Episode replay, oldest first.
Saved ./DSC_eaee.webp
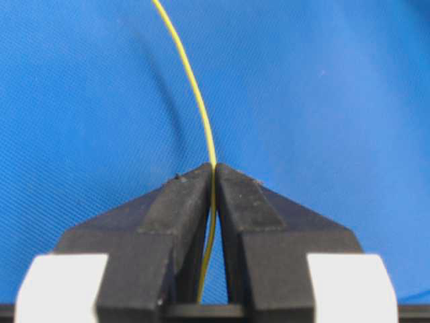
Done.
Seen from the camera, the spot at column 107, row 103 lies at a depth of 16.8 cm.
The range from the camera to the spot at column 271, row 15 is 19.2 cm.
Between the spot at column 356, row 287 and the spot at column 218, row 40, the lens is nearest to the spot at column 356, row 287.
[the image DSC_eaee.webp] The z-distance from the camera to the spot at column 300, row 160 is 17.5 cm.
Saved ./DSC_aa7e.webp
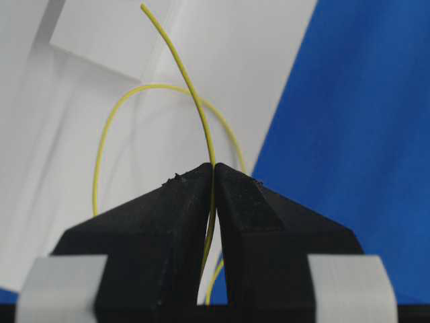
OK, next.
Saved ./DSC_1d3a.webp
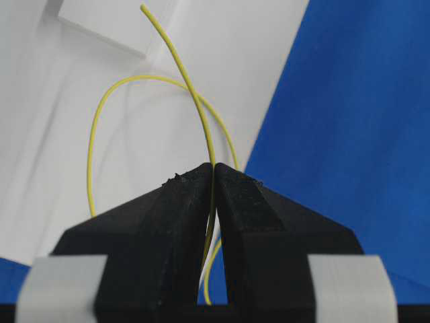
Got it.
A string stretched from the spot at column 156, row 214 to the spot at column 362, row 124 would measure 26.1 cm.
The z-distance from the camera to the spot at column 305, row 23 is 30.3 cm.
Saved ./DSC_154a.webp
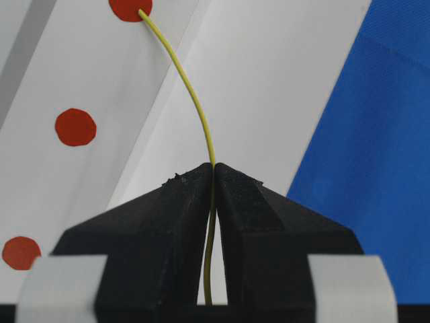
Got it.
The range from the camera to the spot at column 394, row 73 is 24.2 cm.
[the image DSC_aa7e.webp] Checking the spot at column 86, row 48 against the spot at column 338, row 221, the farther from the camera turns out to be the spot at column 338, row 221.
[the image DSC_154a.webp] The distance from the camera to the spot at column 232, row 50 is 20.9 cm.
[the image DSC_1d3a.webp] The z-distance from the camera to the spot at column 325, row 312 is 6.2 cm.
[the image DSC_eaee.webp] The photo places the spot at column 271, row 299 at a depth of 6.3 cm.
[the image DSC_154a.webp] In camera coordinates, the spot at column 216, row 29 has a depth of 20.5 cm.
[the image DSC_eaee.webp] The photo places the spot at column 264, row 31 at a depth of 18.9 cm.
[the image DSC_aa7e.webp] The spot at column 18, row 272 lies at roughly 26.1 cm from the camera.
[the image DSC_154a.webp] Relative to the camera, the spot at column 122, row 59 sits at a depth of 18.8 cm.
